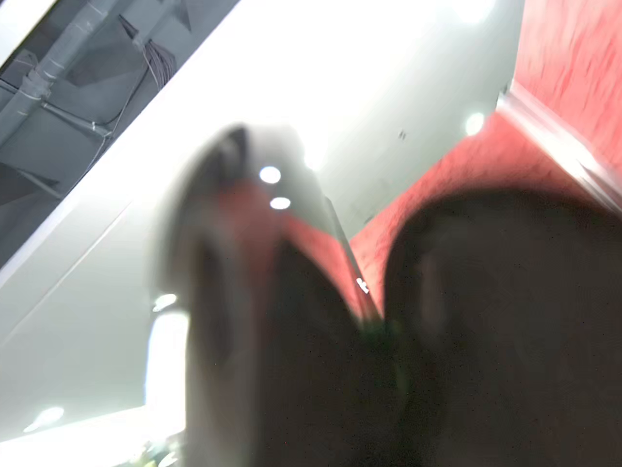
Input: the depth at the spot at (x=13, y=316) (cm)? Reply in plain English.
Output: The range from the camera to the spot at (x=13, y=316) is 191.7 centimeters.
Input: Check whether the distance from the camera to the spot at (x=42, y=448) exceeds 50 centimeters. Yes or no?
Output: yes
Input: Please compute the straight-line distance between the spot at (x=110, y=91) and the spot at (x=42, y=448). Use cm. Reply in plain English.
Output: Taking depth into account, the spot at (x=110, y=91) and the spot at (x=42, y=448) are 157.8 centimeters apart.
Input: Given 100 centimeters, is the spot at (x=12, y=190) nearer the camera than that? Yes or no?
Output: no
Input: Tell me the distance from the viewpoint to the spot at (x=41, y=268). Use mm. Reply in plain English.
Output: The camera sees the spot at (x=41, y=268) at a depth of 1799 millimeters.
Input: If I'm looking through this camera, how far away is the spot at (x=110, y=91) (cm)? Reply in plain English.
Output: The spot at (x=110, y=91) sits 174.3 centimeters from the camera.
